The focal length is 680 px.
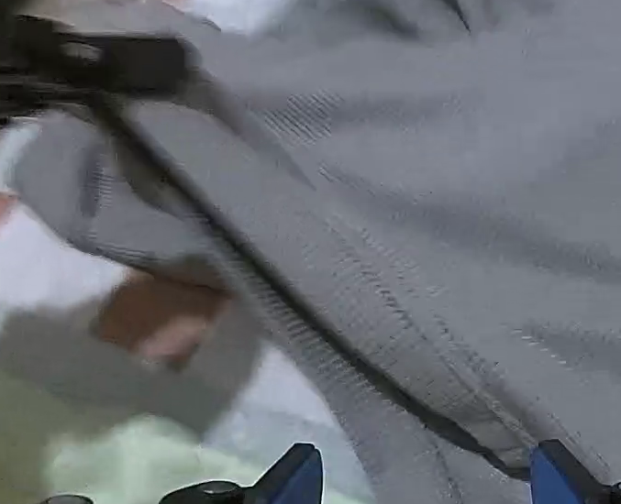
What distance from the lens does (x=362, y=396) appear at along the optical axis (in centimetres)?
19.6

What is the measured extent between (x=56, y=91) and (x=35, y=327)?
172mm

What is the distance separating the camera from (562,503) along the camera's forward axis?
4.04 inches

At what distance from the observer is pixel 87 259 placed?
34.6 cm

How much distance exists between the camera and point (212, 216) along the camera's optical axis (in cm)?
21.5

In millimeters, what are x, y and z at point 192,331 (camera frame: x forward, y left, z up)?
(287, 51, -33)

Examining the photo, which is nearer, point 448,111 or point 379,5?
point 448,111

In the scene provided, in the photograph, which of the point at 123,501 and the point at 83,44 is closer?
the point at 83,44

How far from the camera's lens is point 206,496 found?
98 mm

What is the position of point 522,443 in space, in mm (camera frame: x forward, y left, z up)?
(171, -55, -51)

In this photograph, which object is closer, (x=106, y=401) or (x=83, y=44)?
(x=83, y=44)

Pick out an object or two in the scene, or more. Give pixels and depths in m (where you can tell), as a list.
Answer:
- pale green cloth (22, 447): 0.280 m
- thin black cable (270, 273)

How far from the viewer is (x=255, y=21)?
0.441 meters

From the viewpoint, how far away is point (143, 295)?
31.2 cm

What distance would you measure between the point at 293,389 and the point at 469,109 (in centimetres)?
12.6

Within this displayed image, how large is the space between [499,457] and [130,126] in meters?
0.156

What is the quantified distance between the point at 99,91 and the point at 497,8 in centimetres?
19.1

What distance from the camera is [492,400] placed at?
0.176 m
